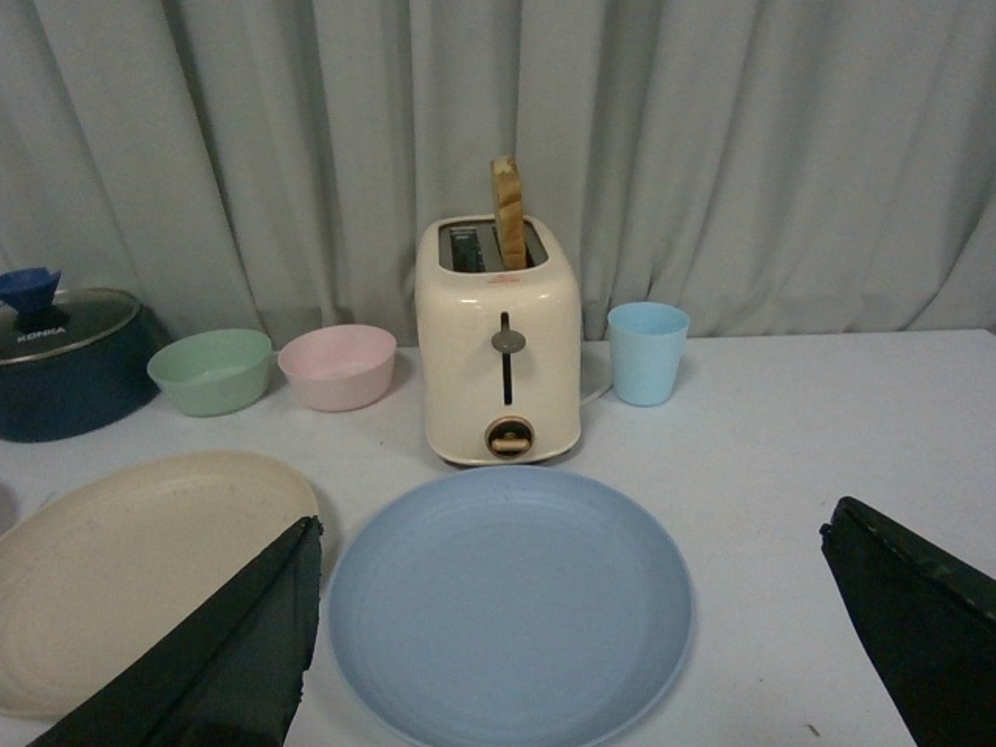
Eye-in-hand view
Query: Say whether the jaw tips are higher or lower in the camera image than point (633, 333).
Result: lower
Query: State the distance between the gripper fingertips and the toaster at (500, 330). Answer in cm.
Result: 36.2
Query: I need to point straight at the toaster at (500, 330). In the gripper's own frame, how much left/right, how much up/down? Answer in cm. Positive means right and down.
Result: [-0.8, 12.7]
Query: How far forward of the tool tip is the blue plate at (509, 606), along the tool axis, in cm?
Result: 19.5
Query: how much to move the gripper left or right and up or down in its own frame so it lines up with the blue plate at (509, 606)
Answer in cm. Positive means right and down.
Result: [-0.2, 25.3]
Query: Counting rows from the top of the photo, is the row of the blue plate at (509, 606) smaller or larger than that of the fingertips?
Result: larger
